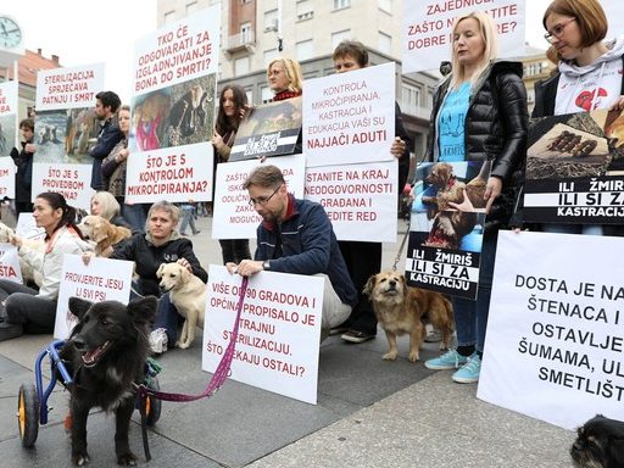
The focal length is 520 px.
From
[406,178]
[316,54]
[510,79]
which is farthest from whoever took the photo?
[316,54]

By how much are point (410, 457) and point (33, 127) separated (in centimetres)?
728

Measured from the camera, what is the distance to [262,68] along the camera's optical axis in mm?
37790

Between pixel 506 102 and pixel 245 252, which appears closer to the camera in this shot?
pixel 506 102

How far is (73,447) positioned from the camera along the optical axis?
7.86 ft

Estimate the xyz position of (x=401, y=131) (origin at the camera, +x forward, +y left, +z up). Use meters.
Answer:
(4.17, -0.72, 0.82)

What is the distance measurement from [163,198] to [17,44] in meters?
7.94

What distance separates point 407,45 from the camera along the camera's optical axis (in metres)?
4.74

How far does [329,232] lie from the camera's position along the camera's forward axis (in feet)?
11.9

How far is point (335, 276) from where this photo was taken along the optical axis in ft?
12.4

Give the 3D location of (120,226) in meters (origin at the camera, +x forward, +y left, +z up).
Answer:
(5.63, 2.06, 0.09)

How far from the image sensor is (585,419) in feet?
8.69

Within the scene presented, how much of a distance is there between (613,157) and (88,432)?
3.14m

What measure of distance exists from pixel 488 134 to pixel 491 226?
1.94 ft

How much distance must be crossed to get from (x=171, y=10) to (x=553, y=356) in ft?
153

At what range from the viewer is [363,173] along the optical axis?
4.14 metres

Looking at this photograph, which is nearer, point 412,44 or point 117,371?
point 117,371

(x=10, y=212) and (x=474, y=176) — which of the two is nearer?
(x=474, y=176)

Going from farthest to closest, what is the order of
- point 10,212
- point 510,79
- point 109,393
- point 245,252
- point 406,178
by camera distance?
point 10,212 > point 245,252 > point 406,178 > point 510,79 > point 109,393

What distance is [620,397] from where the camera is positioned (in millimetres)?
2588

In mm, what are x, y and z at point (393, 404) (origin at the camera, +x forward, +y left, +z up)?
(3057, -475, -995)

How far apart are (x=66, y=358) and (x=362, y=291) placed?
7.63 ft

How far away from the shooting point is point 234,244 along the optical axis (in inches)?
201
